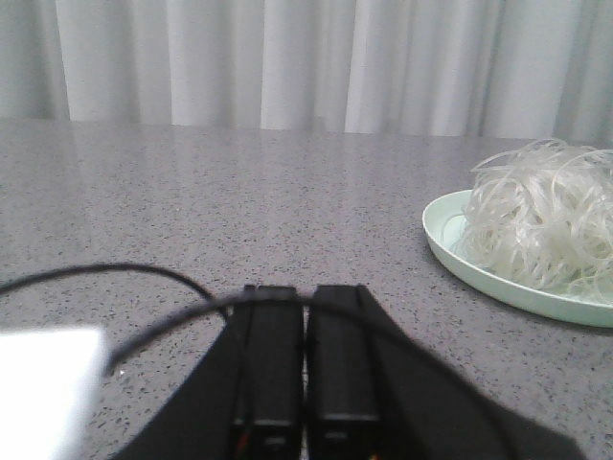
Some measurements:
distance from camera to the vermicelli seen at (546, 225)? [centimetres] 27.9
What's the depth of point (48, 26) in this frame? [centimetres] 66.9
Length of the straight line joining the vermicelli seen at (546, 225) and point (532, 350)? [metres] 0.075
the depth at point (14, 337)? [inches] 9.7
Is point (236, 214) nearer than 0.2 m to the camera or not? no
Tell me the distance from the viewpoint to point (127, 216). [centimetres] 39.3
